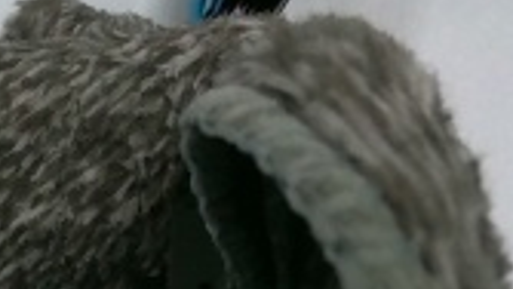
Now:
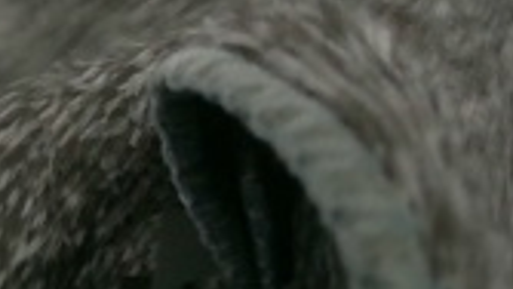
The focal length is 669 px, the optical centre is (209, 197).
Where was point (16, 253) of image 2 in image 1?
moved
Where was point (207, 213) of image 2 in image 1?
moved
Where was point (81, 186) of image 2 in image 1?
moved
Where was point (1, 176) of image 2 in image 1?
moved
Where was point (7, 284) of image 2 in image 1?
moved
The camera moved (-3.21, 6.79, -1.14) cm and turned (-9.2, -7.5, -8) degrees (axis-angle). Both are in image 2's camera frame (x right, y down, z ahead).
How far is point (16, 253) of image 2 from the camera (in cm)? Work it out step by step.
Same point in image 1: it moved, so can't triangulate
Depth ≈ 10.6 cm
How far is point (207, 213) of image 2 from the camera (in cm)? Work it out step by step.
Same point in image 1: it moved, so can't triangulate
Depth ≈ 9.2 cm
